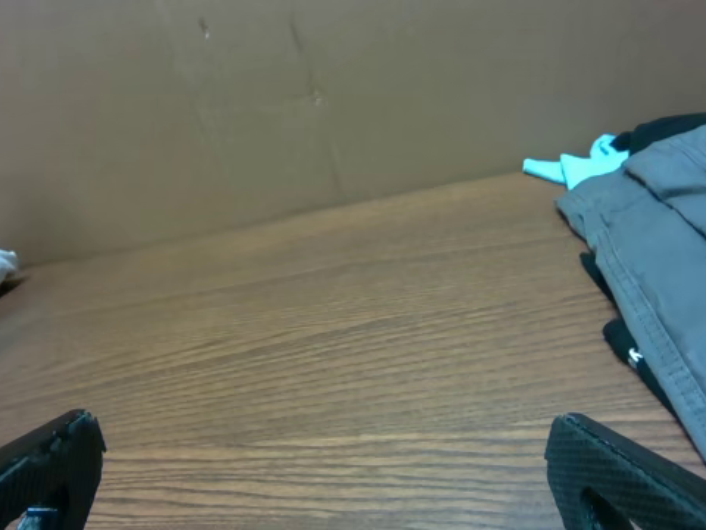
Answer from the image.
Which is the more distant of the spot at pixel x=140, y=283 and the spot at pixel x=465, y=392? The spot at pixel x=140, y=283.
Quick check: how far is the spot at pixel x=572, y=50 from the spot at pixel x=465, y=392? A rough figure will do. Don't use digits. Forty-two centimetres.
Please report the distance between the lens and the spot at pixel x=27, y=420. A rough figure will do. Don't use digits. Forty-one centimetres.
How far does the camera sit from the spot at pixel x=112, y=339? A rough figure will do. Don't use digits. Forty-nine centimetres.
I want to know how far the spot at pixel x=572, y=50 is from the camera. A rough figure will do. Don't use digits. Fifty-four centimetres.
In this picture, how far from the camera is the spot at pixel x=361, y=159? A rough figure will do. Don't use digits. Sixty-one centimetres.
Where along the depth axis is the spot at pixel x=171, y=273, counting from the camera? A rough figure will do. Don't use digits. Sixty centimetres.
